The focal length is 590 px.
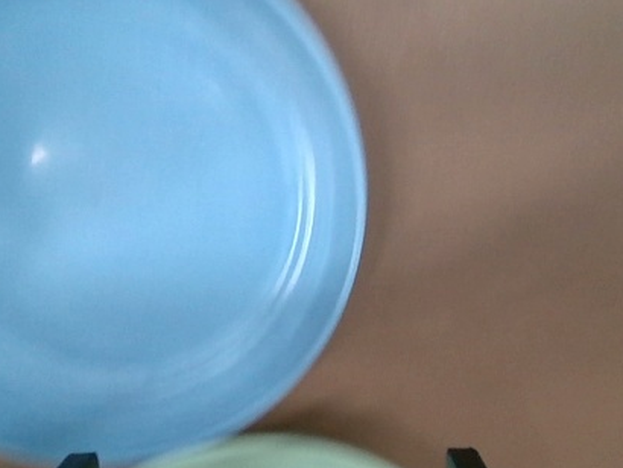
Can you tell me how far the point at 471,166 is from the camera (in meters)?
0.239

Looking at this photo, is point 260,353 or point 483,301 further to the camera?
point 483,301

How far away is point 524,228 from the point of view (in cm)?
24.5

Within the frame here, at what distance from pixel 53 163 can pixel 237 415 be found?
12.0 cm

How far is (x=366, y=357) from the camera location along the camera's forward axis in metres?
0.251

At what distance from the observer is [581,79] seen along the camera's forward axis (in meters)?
0.236

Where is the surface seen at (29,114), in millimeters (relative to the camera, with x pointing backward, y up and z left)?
(-222, 45, 106)

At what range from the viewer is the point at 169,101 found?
221 mm

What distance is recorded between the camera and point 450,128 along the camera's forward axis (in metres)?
0.236

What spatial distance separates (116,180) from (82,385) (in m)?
0.084

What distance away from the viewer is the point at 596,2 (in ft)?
0.756

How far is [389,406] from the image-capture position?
0.838ft

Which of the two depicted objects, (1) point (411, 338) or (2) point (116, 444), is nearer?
(2) point (116, 444)

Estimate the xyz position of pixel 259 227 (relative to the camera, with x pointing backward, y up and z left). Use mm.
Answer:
(-230, 3, 20)

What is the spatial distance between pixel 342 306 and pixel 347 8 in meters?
0.113

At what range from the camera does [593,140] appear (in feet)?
0.788

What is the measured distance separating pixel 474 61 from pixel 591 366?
14.3cm

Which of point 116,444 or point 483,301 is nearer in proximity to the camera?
point 116,444

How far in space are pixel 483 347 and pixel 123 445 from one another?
6.06 inches

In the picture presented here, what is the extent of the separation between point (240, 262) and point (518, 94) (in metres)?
0.130

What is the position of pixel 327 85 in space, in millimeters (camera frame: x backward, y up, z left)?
(-216, 54, -6)
